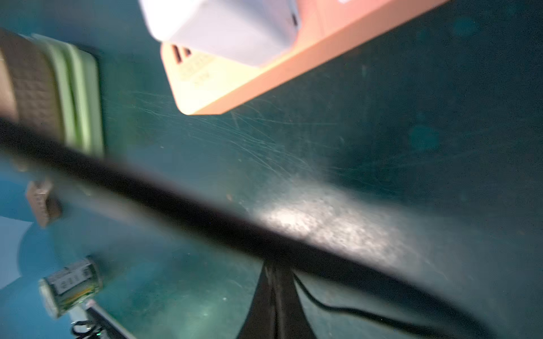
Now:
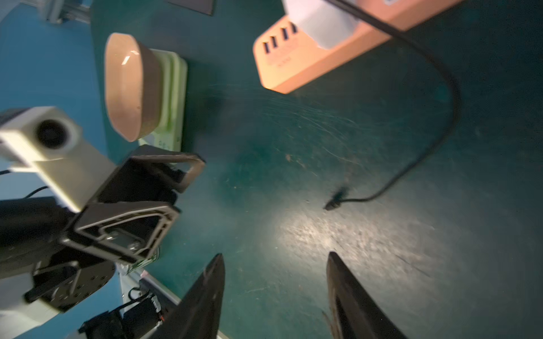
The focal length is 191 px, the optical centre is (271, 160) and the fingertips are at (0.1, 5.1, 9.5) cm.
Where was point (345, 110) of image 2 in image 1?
[294, 146]
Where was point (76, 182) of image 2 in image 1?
out of view
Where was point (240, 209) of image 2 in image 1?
[181, 249]
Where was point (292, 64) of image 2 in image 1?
[212, 84]
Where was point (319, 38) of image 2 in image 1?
[234, 56]
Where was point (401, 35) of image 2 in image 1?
[367, 46]
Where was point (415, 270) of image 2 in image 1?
out of view
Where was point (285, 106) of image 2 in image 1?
[220, 131]
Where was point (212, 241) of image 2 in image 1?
[155, 280]
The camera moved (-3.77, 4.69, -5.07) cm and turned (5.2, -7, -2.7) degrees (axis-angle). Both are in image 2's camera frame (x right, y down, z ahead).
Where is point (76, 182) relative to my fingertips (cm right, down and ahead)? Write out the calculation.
Same point in image 1: out of view, so can't triangulate
Depth ~ 16.5 cm
Right of the camera = (x - centre x) * depth / focal length = (76 - 271) * 16.5 / 191 = -16.8 cm
Down from the camera = (y - centre y) * depth / focal length = (182 - 160) * 16.5 / 191 = 1.9 cm
From the fingertips = (right, down, depth) - fingertips = (-16.8, 1.9, 16.5) - (0.1, 5.1, 9.5) = (-16.9, -3.2, 7.0) cm
Between the fingers? no
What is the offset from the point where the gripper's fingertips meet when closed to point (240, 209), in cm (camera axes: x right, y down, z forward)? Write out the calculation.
Same point in image 1: (181, 249)
Lens distortion: small
With the camera's turn undone = (181, 249) rotated by (-5.2, 7, 2.7) degrees = (200, 262)
Shift in y = 262 - 209 = 53 px
Pixels from centre = 262 - 160 = 102 px
Depth = (focal length * move down - pixels from centre * move ahead) / shift = (191 * 4.69 - 102 * (-5.07)) / 53 = (895.79 - (-517.14)) / 53 = 1412.93 / 53 = 26.7 cm
Right of the camera ~ -4.3 cm
Down from the camera ~ 6.5 cm
From the fingertips = (right, down, depth) - fingertips = (-4.3, 6.5, 26.7) - (0.1, 5.1, 9.5) = (-4.4, 1.4, 17.2) cm
Between the fingers? no
